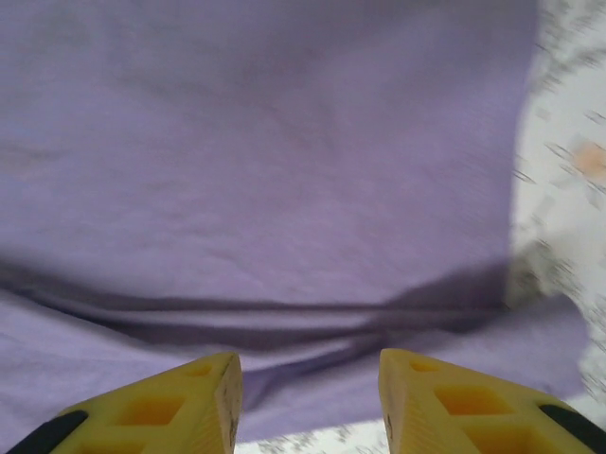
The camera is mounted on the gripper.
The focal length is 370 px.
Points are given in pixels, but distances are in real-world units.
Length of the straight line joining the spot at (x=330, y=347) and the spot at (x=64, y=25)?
~223 millimetres

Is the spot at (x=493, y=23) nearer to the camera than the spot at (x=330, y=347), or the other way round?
the spot at (x=493, y=23)

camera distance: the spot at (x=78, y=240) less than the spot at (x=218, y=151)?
no

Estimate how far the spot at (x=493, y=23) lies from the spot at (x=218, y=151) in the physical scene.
~142 millimetres

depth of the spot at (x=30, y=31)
~197 millimetres

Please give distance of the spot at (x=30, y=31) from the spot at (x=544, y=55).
~257 millimetres

